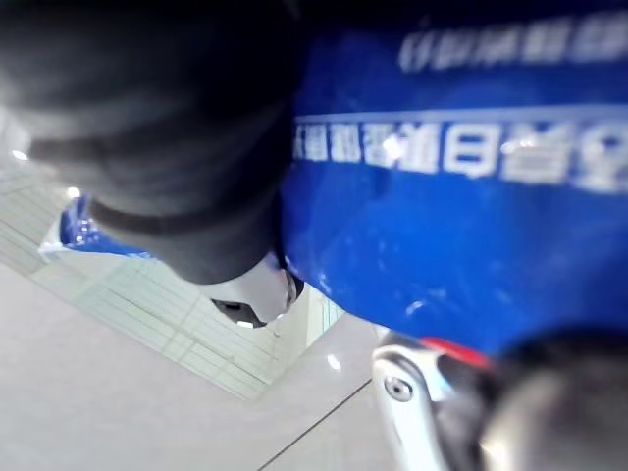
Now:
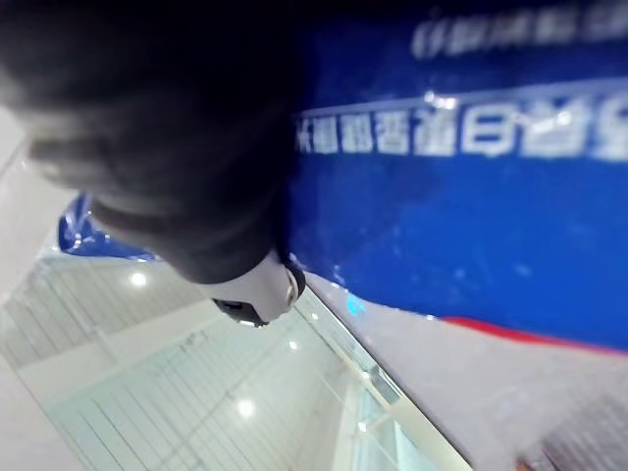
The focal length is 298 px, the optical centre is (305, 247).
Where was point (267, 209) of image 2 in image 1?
on the gripper
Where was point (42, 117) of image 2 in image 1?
on the gripper
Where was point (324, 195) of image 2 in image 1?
moved
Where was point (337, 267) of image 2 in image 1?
on the gripper
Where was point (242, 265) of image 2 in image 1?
on the gripper
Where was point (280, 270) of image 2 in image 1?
on the gripper
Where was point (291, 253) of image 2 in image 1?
on the gripper
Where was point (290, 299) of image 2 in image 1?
on the gripper
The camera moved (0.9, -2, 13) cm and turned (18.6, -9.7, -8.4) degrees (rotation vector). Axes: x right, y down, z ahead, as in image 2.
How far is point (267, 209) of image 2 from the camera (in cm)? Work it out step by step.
Match in image 1: it moves with the camera, so can't triangulate
Estimated depth ~ 6.8 cm
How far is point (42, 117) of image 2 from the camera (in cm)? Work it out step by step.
Match in image 1: it moves with the camera, so can't triangulate
Estimated depth ~ 4.3 cm
